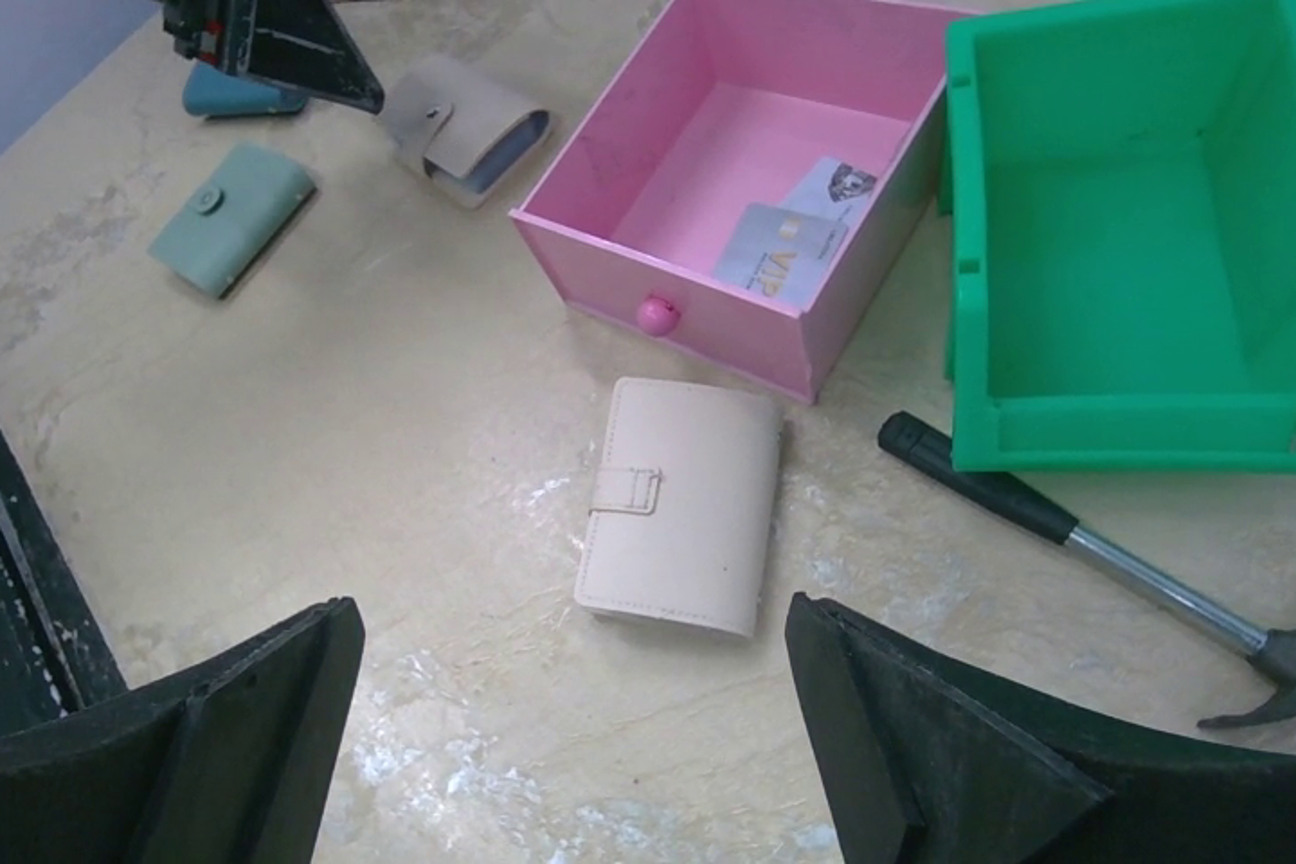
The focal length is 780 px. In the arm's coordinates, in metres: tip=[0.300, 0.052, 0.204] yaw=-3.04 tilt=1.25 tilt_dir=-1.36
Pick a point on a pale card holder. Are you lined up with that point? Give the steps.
Pale card holder: pixel (684, 486)
Spot straight below the gripper: (732, 752)
Gap right in the picture ≈ -0.005 m
Gap up in the picture ≈ 0.101 m
Picture right, in the arm's axes = (cos(yaw), sin(yaw)) = (cos(-3.04), sin(-3.04)) = (-0.995, -0.101)
Picture up, in the arm's axes = (-sin(yaw), cos(yaw)) = (0.101, -0.995)
Move = gap right * picture right + gap up * picture up = -0.005 * (-0.995, -0.101) + 0.101 * (0.101, -0.995) = (0.015, -0.100) m
Goal = tip + move = (0.300, 0.052) + (0.015, -0.100) = (0.315, -0.048) m
Length of the move = sqrt(0.015^2 + (-0.100)^2) = 0.101 m
Lined up (within 0.02 m)? 0.101 >= 0.02, so no
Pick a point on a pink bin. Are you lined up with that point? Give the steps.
Pink bin: pixel (764, 85)
Spot straight below the gripper: (732, 752)
Gap right in the picture ≈ 0.057 m
Gap up in the picture ≈ 0.345 m
Picture right, in the arm's axes = (cos(yaw), sin(yaw)) = (cos(-3.04), sin(-3.04)) = (-0.995, -0.101)
Picture up, in the arm's axes = (-sin(yaw), cos(yaw)) = (0.101, -0.995)
Move = gap right * picture right + gap up * picture up = 0.057 * (-0.995, -0.101) + 0.345 * (0.101, -0.995) = (-0.022, -0.349) m
Goal = tip + move = (0.300, 0.052) + (-0.022, -0.349) = (0.278, -0.297) m
Length of the move = sqrt((-0.022)^2 + (-0.349)^2) = 0.350 m
Lined up (within 0.02 m)? 0.350 >= 0.02, so no
